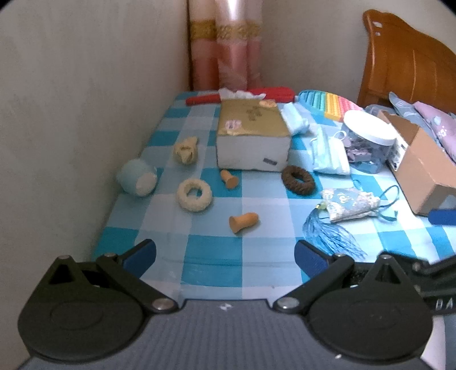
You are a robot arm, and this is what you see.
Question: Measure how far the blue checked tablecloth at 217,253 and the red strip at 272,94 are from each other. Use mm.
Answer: I'd say 438 millimeters.

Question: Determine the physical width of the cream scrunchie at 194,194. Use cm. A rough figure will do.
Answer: I'd estimate 4 centimeters.

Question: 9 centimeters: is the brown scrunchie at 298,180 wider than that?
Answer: no

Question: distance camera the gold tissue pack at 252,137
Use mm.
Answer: I'd say 254 millimeters.

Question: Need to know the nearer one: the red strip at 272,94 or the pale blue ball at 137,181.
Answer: The pale blue ball.

